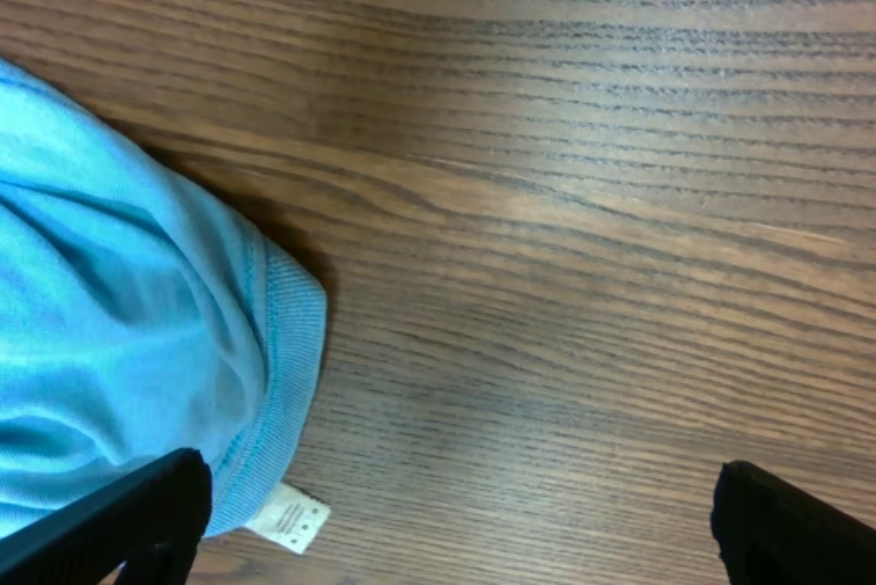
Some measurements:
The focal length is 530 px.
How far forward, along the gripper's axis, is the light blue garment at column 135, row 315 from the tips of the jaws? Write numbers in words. Seventy-four millimetres
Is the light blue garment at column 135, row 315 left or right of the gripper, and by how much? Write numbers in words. One hundred two millimetres left
